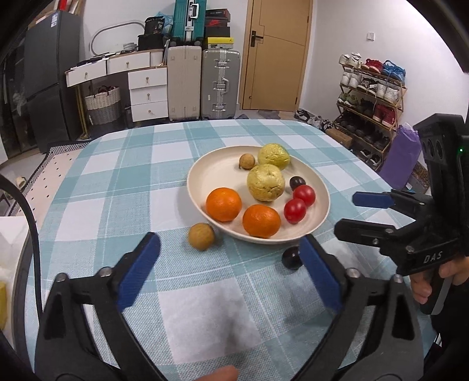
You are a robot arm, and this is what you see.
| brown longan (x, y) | (201, 236) |
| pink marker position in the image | not found |
